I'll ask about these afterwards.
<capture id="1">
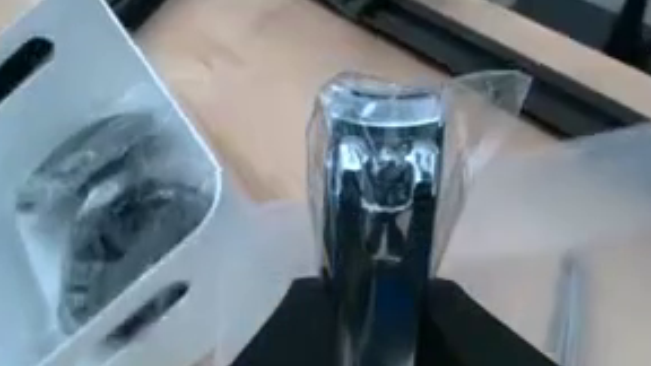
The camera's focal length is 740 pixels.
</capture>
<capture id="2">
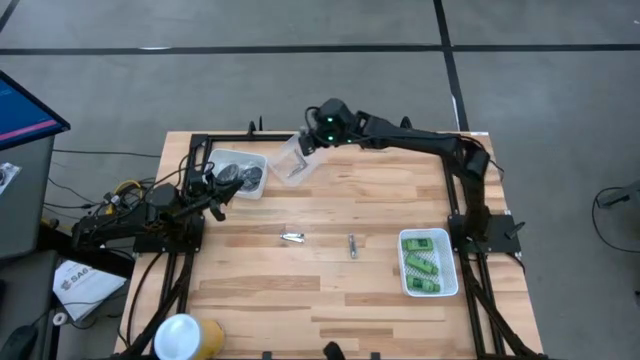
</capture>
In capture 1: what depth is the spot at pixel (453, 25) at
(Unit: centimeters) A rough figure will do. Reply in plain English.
35 centimeters, roughly.
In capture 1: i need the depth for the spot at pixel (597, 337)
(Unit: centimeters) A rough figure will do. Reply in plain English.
It's 27 centimeters away.
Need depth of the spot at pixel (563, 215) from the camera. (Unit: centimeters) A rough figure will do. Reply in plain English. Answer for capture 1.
It's roughly 29 centimeters from the lens.
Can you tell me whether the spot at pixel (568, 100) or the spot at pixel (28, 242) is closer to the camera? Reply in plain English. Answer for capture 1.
The nearer one is the spot at pixel (568, 100).
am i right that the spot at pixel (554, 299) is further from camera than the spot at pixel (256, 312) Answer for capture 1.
No
